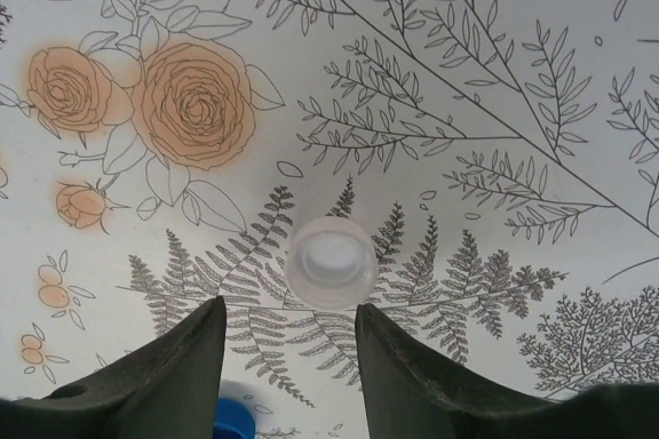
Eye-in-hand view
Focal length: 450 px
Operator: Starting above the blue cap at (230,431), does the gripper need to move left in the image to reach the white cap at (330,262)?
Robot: No.
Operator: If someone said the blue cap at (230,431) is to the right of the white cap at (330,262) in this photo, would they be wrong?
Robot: Yes.
